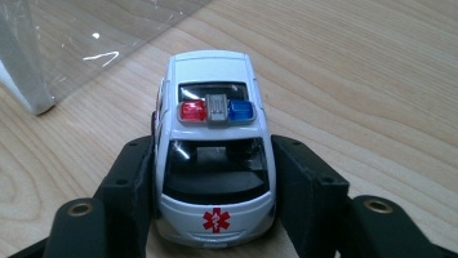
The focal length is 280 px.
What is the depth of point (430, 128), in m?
0.126
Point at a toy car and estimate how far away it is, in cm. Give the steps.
Location: (213, 152)
Edge pixels: (209, 50), (216, 246)
Apparent size = sqrt((216 - 209)^2 + (246 - 50)^2) = 196 px
Real size ≈ 6.2 cm
Depth = focal length * real size / apparent size = 280 * 6.2 / 196 = 8.9 cm
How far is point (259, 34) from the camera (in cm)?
16.1
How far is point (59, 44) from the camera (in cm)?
15.8
